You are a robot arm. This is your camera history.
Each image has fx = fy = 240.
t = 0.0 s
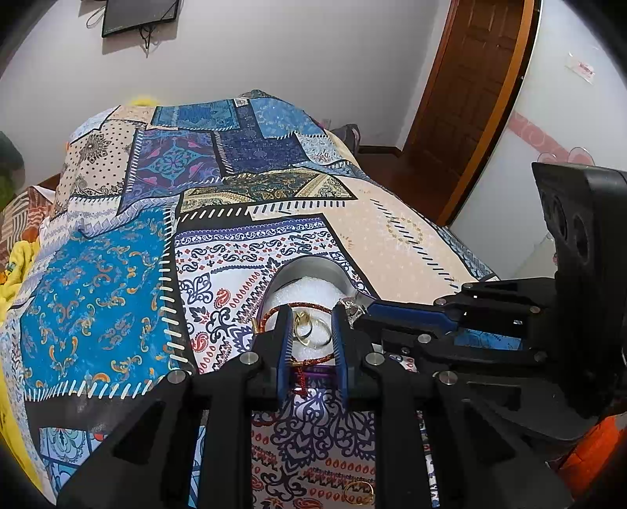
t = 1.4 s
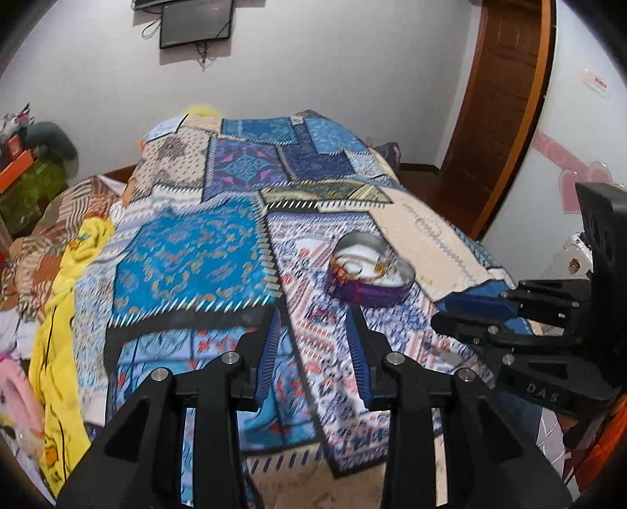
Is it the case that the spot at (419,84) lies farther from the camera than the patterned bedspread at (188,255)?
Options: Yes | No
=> Yes
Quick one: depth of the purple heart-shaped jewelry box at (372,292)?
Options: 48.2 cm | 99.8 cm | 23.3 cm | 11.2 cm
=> 23.3 cm
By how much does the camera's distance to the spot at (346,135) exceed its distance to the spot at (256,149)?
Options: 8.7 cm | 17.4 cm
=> 17.4 cm
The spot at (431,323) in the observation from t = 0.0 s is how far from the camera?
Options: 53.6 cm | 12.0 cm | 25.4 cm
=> 12.0 cm
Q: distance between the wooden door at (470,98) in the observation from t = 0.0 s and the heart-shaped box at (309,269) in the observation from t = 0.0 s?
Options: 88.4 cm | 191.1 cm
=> 191.1 cm
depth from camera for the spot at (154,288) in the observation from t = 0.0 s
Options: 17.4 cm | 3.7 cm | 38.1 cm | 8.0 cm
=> 17.4 cm
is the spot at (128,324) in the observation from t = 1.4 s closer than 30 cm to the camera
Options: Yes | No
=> Yes
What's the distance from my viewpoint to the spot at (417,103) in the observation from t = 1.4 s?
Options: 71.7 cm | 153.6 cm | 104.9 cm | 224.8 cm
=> 153.6 cm
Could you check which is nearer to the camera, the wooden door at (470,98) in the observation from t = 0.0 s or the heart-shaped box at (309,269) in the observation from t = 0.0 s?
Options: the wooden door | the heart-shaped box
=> the heart-shaped box
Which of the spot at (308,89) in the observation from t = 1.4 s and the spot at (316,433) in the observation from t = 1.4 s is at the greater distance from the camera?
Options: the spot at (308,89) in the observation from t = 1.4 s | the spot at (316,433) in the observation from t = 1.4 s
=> the spot at (308,89) in the observation from t = 1.4 s
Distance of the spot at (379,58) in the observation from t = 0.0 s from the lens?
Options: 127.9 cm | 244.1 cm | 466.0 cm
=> 127.9 cm
